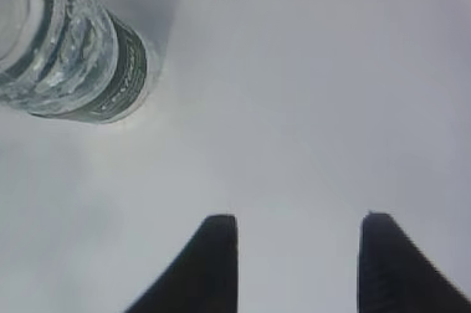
<question>In terms of horizontal position, is the gripper to the right of the bottle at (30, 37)?</question>
<answer>Yes.</answer>
<question>Moving the gripper 0.1 meters ahead, are its fingertips left short of the bottle?</question>
<answer>Yes.</answer>
